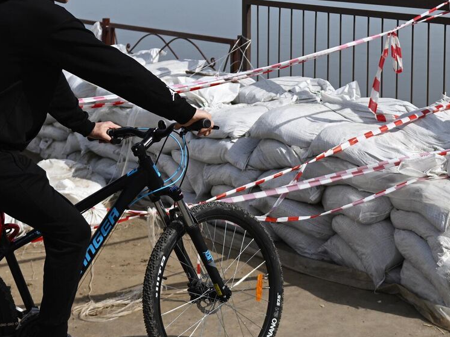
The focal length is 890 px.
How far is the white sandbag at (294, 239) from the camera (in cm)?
465.6
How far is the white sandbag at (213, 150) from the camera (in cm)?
526.2
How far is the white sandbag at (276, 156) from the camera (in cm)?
482.4
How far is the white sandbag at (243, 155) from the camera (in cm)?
506.2
